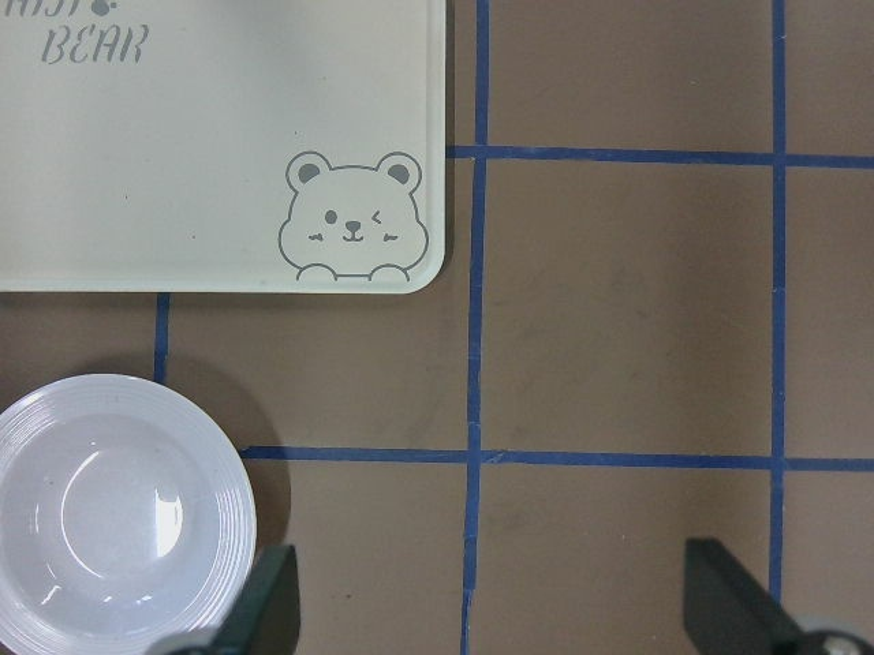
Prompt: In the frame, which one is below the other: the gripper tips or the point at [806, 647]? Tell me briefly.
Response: In the frame, the point at [806, 647] is below the gripper tips.

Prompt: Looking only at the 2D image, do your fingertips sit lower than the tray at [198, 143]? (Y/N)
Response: Y.

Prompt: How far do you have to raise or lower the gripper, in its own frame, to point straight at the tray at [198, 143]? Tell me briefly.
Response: 0.164 metres up.

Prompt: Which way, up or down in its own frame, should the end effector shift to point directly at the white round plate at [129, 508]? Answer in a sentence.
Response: You'd move down.

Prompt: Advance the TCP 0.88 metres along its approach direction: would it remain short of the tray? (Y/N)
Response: N

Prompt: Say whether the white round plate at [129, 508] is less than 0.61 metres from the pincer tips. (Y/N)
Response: Y

